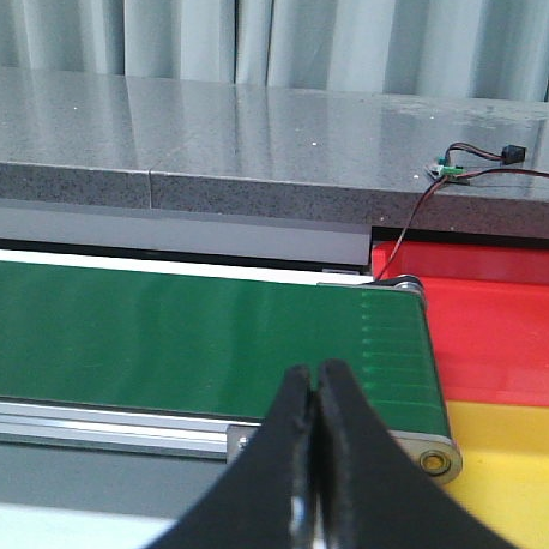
Operator: if the hand moves 40 cm straight ahead, does it still fall short of the green conveyor belt at 126,339
Robot: No
Operator: what's the side-to-side gap from the fingers to the green conveyor belt at 126,339
Robot: Looks like 11.4 cm left.
